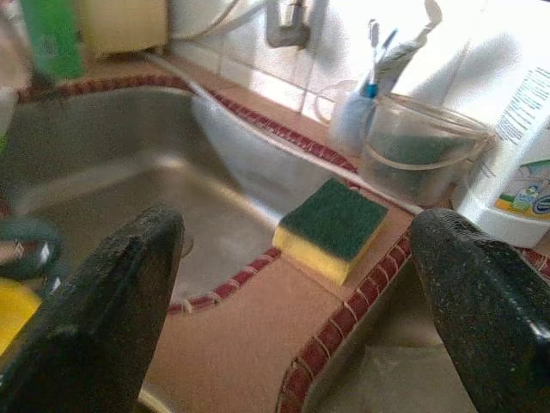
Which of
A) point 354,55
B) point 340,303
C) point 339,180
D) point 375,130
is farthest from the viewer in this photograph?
point 354,55

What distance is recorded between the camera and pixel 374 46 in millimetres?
366

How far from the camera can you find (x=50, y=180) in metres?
0.518

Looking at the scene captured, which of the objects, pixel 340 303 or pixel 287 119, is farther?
pixel 287 119

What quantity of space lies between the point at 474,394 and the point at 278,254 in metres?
0.230

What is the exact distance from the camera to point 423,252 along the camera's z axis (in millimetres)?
90

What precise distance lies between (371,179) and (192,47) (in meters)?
0.468

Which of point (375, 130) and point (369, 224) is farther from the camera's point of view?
point (375, 130)

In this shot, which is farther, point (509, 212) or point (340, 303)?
point (509, 212)

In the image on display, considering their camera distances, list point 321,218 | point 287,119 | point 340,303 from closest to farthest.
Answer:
point 340,303
point 321,218
point 287,119

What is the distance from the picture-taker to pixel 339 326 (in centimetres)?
25.2

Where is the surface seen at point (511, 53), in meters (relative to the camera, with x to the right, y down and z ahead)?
(0.252, -0.158, 0.369)

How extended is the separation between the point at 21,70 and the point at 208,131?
28.3 centimetres

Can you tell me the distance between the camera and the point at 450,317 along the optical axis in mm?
77

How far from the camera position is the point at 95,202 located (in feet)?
1.804

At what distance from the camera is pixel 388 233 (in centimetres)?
33.8

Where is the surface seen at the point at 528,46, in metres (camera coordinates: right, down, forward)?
(0.262, -0.160, 0.359)

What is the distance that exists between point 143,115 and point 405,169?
44.6cm

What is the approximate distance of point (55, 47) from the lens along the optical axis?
1.573 feet

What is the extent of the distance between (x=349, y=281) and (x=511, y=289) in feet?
0.737

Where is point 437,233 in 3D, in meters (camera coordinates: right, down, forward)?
(0.039, 0.008, 0.084)

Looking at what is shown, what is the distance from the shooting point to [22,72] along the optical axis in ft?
1.664

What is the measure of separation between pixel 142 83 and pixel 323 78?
30.0 cm
